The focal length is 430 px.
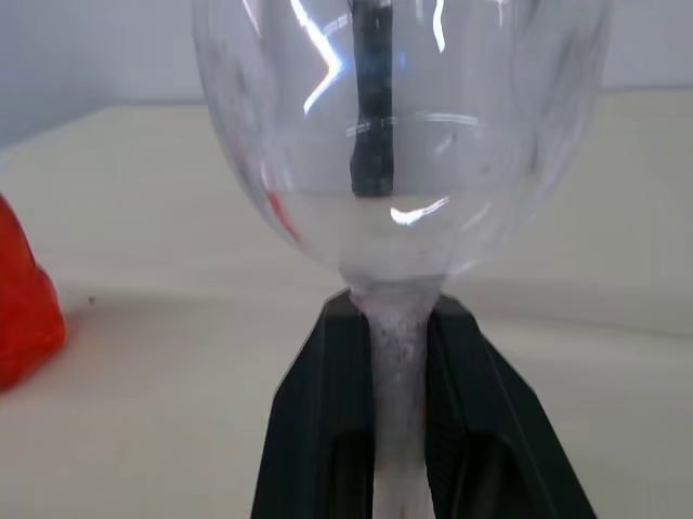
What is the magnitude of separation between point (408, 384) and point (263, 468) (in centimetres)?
2.8

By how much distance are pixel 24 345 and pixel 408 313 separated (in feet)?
0.671

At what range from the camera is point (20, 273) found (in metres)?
0.194

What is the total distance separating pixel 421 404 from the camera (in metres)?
0.075

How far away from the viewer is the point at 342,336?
0.230 ft

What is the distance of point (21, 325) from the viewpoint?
0.640ft

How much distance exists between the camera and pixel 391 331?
0.240 feet

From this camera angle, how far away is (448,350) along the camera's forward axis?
68 millimetres

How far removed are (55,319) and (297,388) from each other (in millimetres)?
200

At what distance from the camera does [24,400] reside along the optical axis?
197 millimetres

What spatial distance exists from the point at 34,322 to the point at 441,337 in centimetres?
20.9

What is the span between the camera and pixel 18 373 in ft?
0.655

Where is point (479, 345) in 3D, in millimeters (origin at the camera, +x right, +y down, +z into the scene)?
(23, 14, 71)

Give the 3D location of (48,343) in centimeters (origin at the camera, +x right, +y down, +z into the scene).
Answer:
(-14.5, 4.1, 20.6)

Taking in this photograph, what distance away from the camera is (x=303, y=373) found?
66 millimetres

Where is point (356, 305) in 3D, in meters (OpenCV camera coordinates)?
(0.002, 0.008, 0.076)
